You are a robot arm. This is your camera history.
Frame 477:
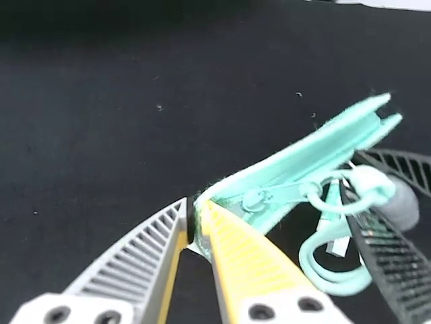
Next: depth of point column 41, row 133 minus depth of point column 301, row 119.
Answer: -65 millimetres.
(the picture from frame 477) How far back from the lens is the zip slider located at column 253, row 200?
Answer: 136 millimetres.
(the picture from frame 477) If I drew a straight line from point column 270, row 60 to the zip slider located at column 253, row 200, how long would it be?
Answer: 347 millimetres.
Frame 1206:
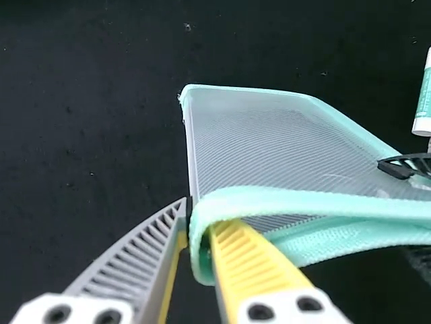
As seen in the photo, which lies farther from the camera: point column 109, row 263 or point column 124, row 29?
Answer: Point column 124, row 29.
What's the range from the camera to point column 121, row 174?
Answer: 304 millimetres.
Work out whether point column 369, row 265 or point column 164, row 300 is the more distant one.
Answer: Point column 369, row 265.
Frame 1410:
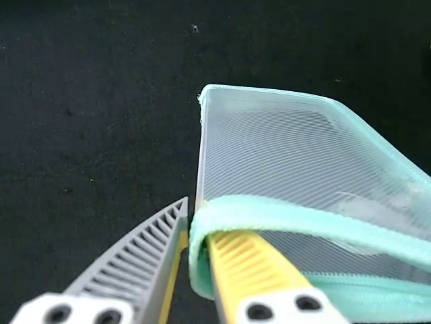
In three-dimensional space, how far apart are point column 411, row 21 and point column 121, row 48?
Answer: 270 millimetres.
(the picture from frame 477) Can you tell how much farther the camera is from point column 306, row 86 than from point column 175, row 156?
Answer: 66 millimetres.
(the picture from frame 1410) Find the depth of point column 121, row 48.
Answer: 293 millimetres.
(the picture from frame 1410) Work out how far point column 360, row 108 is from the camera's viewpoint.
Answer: 277 millimetres.
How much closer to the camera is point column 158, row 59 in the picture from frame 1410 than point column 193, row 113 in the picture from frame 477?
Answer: 98 millimetres.
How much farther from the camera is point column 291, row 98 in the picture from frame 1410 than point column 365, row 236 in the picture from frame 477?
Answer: 140 millimetres.
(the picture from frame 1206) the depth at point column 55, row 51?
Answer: 319 millimetres.
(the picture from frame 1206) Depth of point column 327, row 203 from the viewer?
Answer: 109 millimetres.
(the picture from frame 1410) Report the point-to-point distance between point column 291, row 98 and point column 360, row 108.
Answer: 66 millimetres.
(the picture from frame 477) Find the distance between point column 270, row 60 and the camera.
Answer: 437 millimetres.
